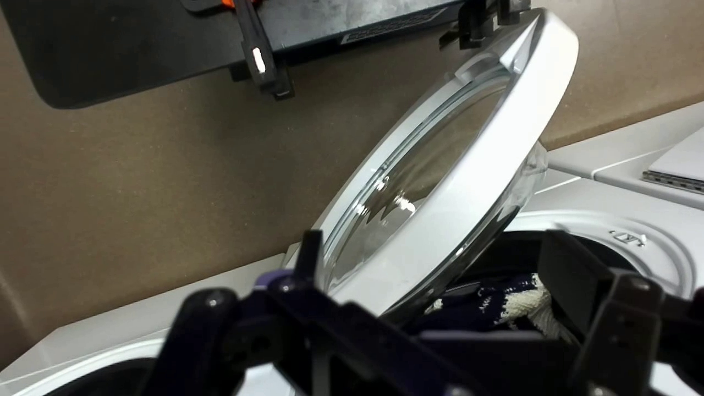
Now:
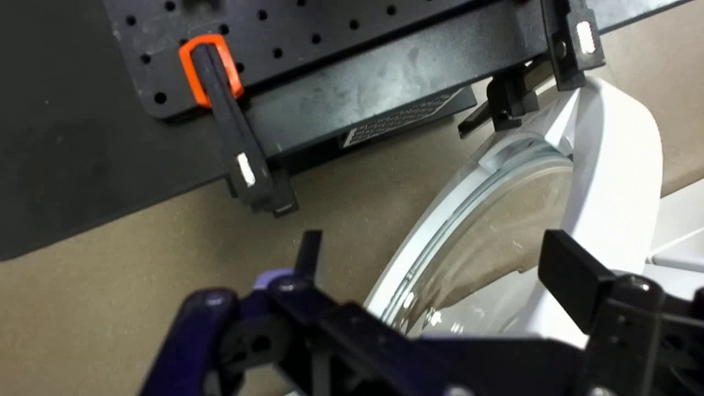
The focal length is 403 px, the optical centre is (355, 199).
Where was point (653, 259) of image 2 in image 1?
[594, 176]
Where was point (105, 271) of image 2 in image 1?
[114, 136]
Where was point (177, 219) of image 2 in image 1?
[181, 95]
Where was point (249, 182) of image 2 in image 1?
[261, 71]
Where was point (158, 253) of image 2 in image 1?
[162, 125]
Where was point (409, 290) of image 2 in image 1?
[383, 177]
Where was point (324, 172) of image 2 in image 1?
[321, 66]
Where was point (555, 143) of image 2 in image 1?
[507, 65]
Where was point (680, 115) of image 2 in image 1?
[669, 47]
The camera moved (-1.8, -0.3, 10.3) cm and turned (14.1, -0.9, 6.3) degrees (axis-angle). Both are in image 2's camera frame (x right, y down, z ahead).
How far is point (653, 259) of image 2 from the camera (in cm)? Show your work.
Match in image 1: (594, 176)
Lens distortion: small
Corrected for the turn = (594, 176) rotated by (-14.1, 0.9, -6.3) degrees = (606, 249)
Disparity in x = 606 - 653 = -47 px
Pixels from centre = 606 - 355 = 251 px
Depth = (focal length · move right - pixels from centre · move ahead) / disparity = (403 · (-1.8) - 251 · 10.3) / (-47) = (-725.4 - 2585.3) / (-47) = -3310.7 / (-47) = 70.4 cm
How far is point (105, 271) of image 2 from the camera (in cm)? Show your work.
Match in image 1: (114, 136)
Lens distortion: small
Corrected for the turn = (114, 136) rotated by (-14.1, 0.9, -6.3) degrees = (123, 262)
Disparity in x = 123 - 105 = 18 px
Pixels from centre = 123 - 355 = -232 px
Depth = (focal length · move right - pixels from centre · move ahead) / disparity = (403 · (-1.8) - (-232) · 10.3) / 18 = (-725.4 - (-2389.6)) / 18 = 1664.2 / 18 = 92.5 cm
